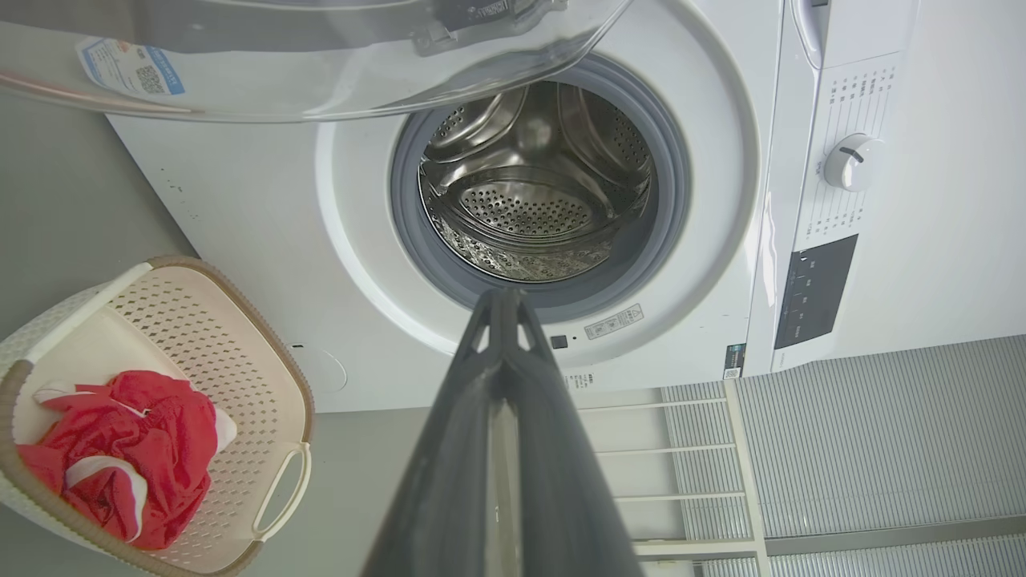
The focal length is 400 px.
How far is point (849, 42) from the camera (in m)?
0.341
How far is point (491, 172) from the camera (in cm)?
83.8
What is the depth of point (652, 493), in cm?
174.9
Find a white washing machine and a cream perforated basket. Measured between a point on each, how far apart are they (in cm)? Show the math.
White washing machine: at (742, 85), depth: about 36.7 cm
Cream perforated basket: at (165, 321), depth: about 44.7 cm
Offset in the image plane: about 66.8 cm
Depth offset = 44.7 - 36.7 = 8.0 cm
Straight-line distance = sqrt(offset in the image plane^2 + depth offset^2) = sqrt(66.8^2 + 8.0^2) = 67.3 cm
